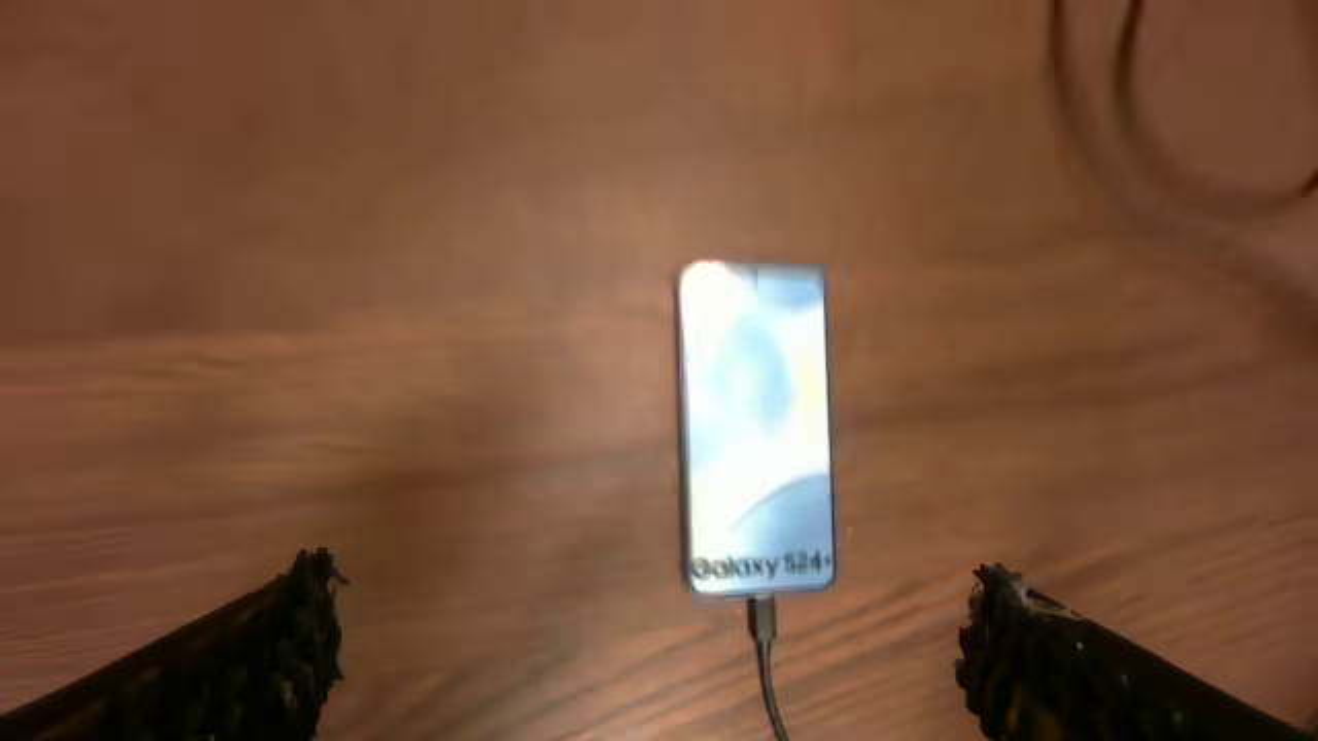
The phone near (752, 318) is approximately 2.9 in in width.
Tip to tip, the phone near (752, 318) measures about 6.4 in.
